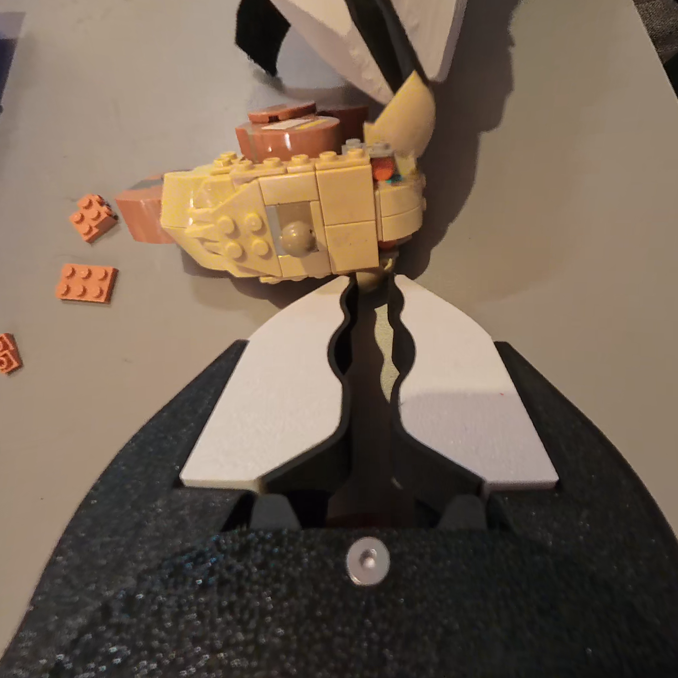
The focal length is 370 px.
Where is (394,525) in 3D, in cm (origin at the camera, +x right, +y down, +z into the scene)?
(2.1, 6.6, 13.5)

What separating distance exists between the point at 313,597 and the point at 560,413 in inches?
2.22

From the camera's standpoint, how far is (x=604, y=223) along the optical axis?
134mm

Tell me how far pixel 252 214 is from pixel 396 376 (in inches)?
3.06

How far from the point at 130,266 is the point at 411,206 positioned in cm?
13.2

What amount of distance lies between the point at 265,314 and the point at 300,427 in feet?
0.296

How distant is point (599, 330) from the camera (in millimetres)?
129

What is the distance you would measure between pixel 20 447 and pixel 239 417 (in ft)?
0.480

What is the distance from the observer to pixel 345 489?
0.140m

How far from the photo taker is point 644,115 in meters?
0.136

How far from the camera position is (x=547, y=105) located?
14.5 centimetres

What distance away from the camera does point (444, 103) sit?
0.155m

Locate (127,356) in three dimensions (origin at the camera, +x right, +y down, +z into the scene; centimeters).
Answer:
(-8.8, 0.6, 16.7)

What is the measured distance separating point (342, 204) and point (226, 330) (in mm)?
79

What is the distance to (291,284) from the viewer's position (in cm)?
15.7

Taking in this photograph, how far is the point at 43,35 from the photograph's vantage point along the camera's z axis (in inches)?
8.20

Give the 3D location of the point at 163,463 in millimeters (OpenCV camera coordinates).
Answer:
(-30, 21, 70)

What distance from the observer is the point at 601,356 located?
12.8 cm
